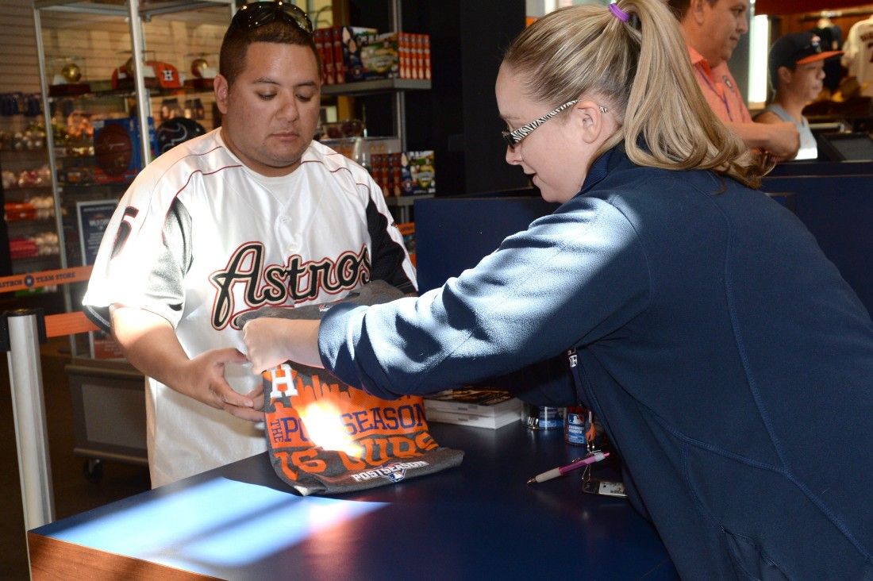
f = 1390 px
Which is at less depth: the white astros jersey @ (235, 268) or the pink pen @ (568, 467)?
the pink pen
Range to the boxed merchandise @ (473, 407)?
about 2.7 m
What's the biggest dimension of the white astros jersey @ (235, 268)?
about 0.7 m
